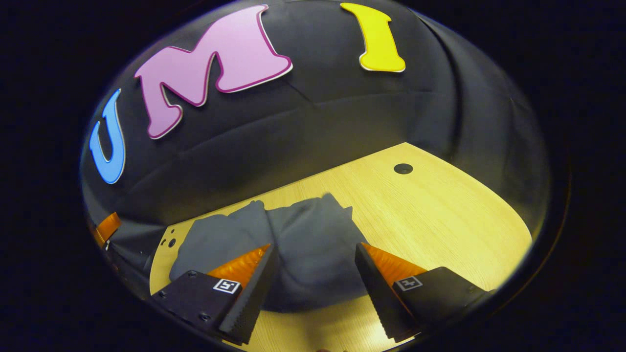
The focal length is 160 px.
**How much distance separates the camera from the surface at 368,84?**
0.298 meters

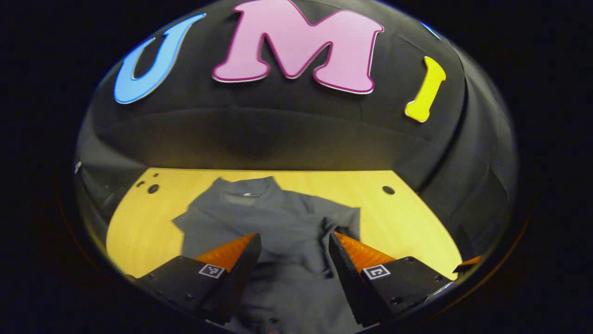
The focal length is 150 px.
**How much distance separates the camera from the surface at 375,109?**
0.326 meters

